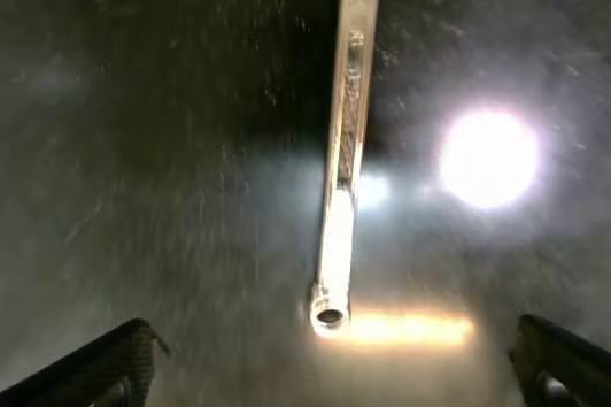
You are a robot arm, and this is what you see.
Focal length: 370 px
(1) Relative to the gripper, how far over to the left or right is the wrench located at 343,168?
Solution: It's 3 millimetres right.
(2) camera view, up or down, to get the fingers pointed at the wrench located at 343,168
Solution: Go up to aim at the wrench located at 343,168.
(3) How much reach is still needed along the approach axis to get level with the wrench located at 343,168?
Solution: It's 72 millimetres.
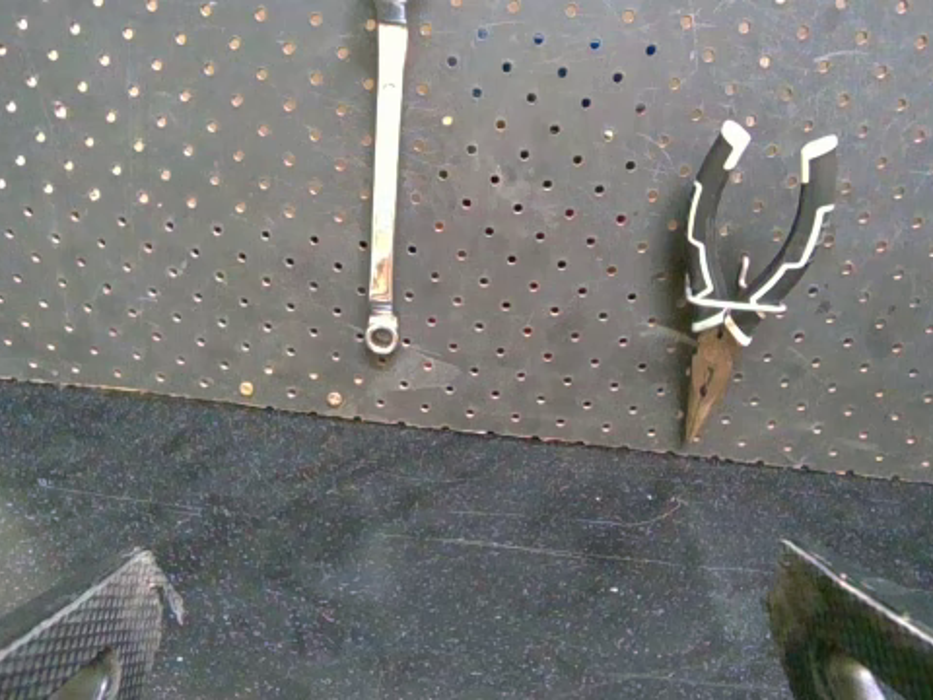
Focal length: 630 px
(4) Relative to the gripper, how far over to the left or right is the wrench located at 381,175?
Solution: It's 49 millimetres left.
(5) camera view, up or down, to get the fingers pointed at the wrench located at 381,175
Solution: Go up to aim at the wrench located at 381,175.
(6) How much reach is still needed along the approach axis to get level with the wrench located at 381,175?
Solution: It's 245 millimetres.
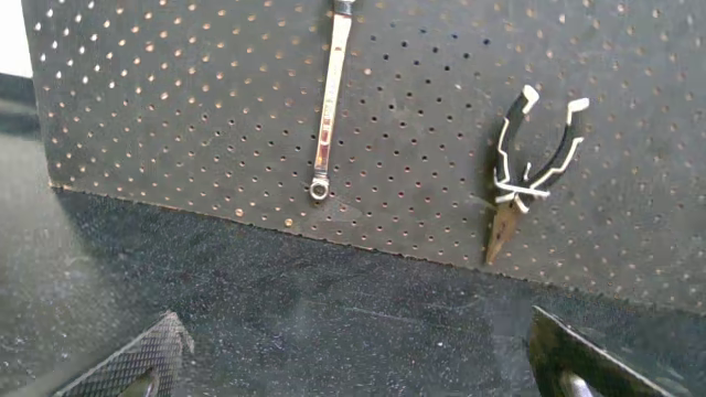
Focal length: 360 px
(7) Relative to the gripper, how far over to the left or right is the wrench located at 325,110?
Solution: It's 33 millimetres left.
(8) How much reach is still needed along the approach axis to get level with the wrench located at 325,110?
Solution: It's 246 millimetres.
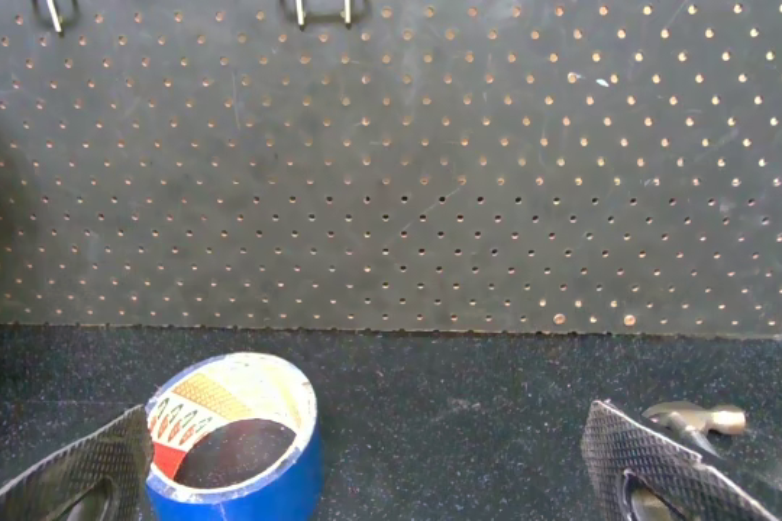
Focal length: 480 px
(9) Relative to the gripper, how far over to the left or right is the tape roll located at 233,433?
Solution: It's 83 millimetres left.
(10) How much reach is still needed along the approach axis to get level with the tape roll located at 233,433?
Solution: It's 127 millimetres.
